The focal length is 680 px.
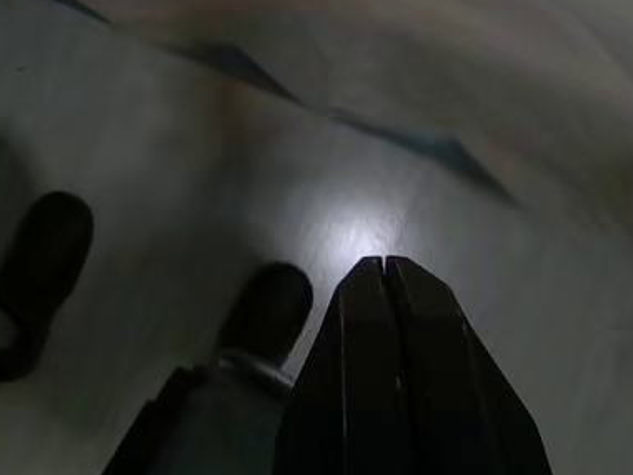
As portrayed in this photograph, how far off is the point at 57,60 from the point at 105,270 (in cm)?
20.4

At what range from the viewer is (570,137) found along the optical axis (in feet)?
0.872

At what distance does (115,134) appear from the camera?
2.094 feet

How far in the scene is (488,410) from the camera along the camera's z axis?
0.246ft

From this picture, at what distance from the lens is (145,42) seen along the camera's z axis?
2.067ft

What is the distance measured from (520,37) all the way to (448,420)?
181mm

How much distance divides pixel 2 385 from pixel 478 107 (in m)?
0.560

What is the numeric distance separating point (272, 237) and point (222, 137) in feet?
0.351

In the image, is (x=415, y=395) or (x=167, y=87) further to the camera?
(x=167, y=87)

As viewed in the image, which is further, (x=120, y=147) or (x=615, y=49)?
(x=120, y=147)

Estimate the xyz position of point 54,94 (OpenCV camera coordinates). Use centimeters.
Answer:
(-24.8, -13.6, 63.3)

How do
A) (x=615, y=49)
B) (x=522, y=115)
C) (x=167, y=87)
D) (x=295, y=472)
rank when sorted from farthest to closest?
(x=167, y=87), (x=522, y=115), (x=615, y=49), (x=295, y=472)

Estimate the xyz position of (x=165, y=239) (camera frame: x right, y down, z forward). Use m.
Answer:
(-0.144, 0.001, 0.651)

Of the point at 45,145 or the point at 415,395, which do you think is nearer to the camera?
the point at 415,395

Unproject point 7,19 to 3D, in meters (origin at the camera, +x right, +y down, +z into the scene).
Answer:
(-0.295, -0.208, 0.634)

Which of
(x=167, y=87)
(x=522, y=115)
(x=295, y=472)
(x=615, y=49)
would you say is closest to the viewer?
(x=295, y=472)

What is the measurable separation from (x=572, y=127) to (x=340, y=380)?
21.0cm

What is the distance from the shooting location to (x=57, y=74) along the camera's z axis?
63.1 centimetres

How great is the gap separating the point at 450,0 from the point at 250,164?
442 millimetres

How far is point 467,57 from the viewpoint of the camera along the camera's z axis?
236mm

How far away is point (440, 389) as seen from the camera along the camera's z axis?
75mm

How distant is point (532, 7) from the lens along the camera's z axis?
213 millimetres

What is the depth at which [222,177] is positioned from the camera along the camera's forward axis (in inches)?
25.35
